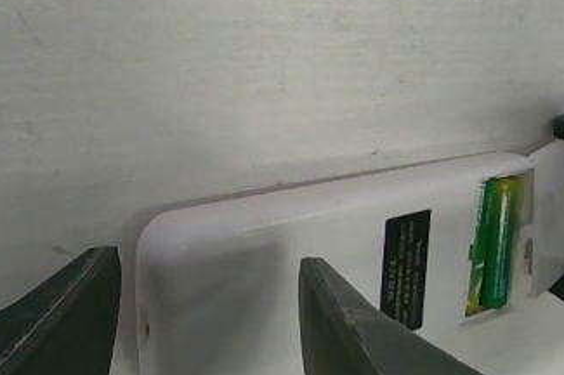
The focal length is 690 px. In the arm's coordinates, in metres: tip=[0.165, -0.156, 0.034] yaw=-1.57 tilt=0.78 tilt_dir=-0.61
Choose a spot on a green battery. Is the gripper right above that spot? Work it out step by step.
Green battery: at (504, 209)
Going straight down, the gripper lands at: (191, 257)
Gap right in the picture ≈ 0.103 m
Gap up in the picture ≈ -0.004 m
Picture right, in the arm's axes = (cos(yaw), sin(yaw)) = (cos(-1.57), sin(-1.57)) = (0.001, -1.000)
Picture up, in the arm's axes = (-sin(yaw), cos(yaw)) = (1.000, 0.001)
Move = gap right × picture right + gap up × picture up = 0.103 × (0.001, -1.000) + (-0.004) × (1.000, 0.001) = (-0.004, -0.103) m
Target = tip + move = (0.165, -0.156) + (-0.004, -0.103) = (0.161, -0.259) m
Length of the move = √((-0.004)² + (-0.103)²) = 0.103 m
Lined up (within 0.02 m)? 0.103 ≥ 0.02, so no
